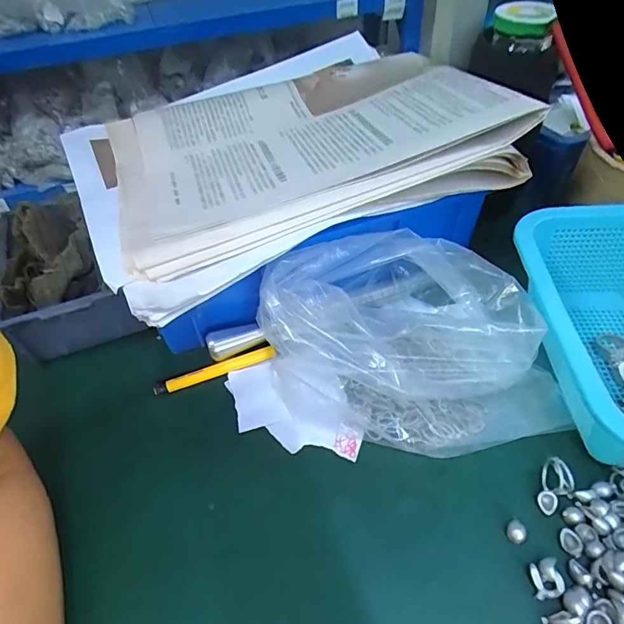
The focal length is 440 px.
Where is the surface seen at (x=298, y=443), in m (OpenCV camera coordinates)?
(-0.009, 0.086, 0.291)

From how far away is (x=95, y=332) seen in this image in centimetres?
34.0

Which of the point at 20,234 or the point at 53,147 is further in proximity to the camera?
the point at 53,147

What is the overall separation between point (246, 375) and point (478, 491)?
17.2 centimetres

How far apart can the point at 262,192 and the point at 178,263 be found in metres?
0.069

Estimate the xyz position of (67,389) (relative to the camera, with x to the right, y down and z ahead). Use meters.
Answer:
(-0.176, 0.056, 0.319)

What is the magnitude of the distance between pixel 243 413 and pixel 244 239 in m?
0.120

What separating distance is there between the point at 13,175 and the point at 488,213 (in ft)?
8.753

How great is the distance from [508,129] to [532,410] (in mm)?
182

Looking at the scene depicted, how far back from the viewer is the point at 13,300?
0.329 metres

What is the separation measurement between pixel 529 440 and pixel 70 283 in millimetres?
346

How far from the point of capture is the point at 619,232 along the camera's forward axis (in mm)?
325

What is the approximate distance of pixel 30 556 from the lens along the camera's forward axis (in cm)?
21.8

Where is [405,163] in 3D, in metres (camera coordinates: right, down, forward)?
(0.058, -0.092, 0.273)

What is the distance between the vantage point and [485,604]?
0.228 m

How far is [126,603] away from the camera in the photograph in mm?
229

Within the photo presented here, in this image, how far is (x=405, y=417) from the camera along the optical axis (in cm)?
29.6

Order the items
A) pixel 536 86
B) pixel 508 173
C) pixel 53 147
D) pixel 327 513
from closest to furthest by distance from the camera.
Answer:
pixel 327 513 → pixel 508 173 → pixel 536 86 → pixel 53 147

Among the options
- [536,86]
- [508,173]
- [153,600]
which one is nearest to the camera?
[153,600]

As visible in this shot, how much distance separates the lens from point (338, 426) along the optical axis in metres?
0.295

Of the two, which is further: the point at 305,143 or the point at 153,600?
the point at 305,143

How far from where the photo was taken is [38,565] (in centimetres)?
22.0
